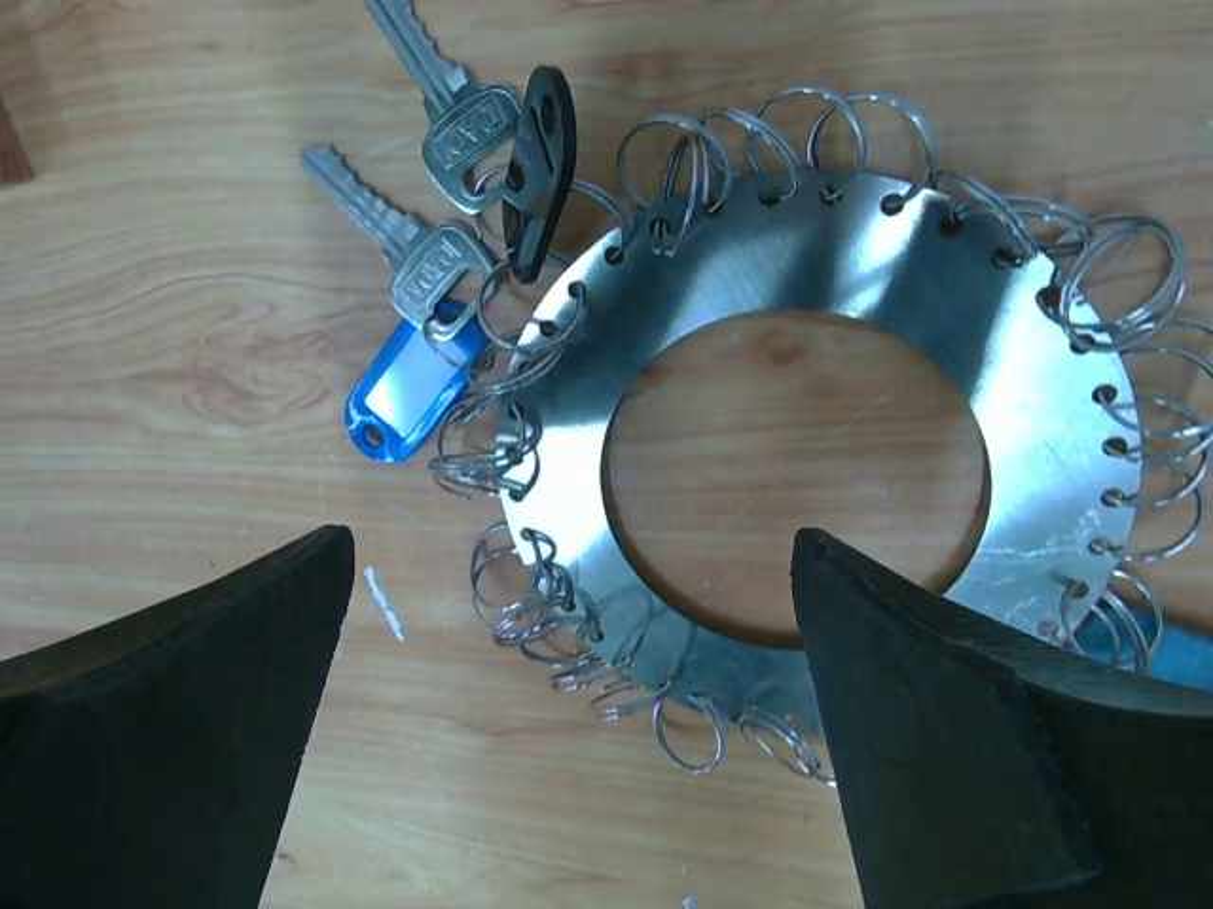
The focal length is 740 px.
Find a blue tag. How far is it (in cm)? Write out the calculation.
Location: (410, 383)
Opposite edges: (375, 356), (448, 408)
Size in pixels = sqrt((448 - 375)^2 + (408 - 356)^2) = 90 px
Physical size: about 2.2 cm
Distance = focal length * physical size / size in pixels = 740 * 2.2 / 90 = 18.1 cm
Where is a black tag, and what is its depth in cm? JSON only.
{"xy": [544, 141], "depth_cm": 12.8}
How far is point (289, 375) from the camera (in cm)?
19.3
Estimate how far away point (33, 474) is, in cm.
23.2
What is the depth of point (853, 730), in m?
0.115
